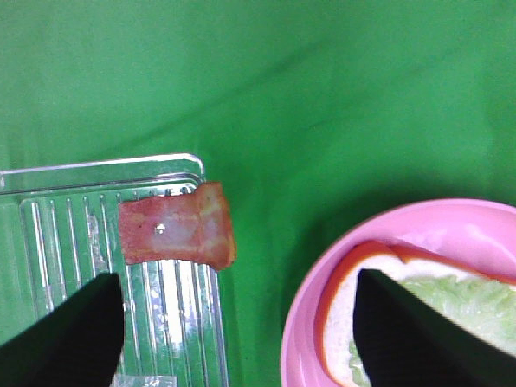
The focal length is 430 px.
**Question:** In the picture, is moving to the white bread slice at (401,261) from the centre a move towards or away from the right edge?
Options: towards | away from
**Answer:** towards

**Question:** To bring the bacon strip at (180,227) toward the white bread slice at (401,261), should the gripper drag it leftward in the image?
Options: no | yes
**Answer:** no

